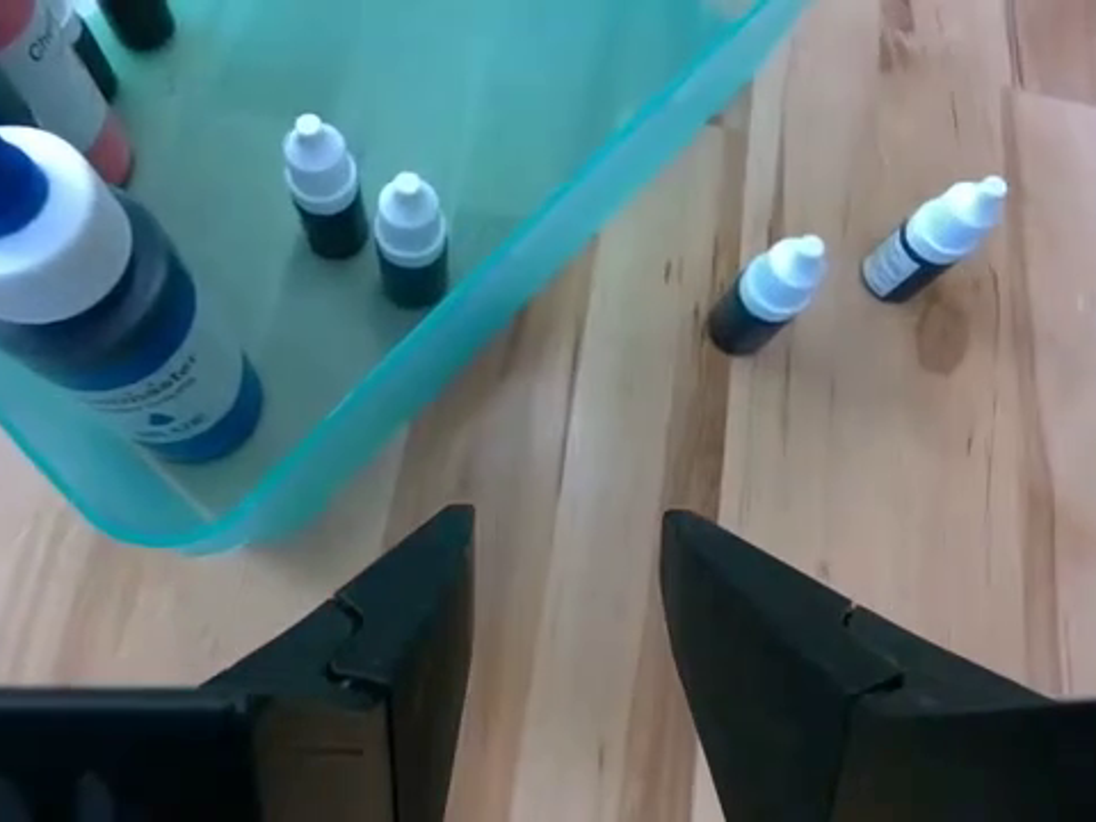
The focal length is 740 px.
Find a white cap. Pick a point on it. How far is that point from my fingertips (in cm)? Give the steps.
Where the fingertips would meet: pixel (582, 547), depth: about 11.0 cm
White cap: pixel (409, 229), depth: about 18.4 cm
Ahead = object depth - fingertip depth = 18.4 - 11.0 = 7.4 cm
Right of the fingertips: about -3.6 cm
Down from the fingertips: about -6.6 cm
Distance = sqrt(ahead^2 + right^2 + down^2) = sqrt(7.4^2 + (-3.6)^2 + (-6.6)^2) = 10.5 cm
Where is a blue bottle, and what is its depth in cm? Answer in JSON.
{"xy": [55, 259], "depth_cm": 11.5}
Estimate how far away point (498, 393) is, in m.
0.210
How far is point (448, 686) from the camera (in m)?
0.080
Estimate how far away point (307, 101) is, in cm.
23.4
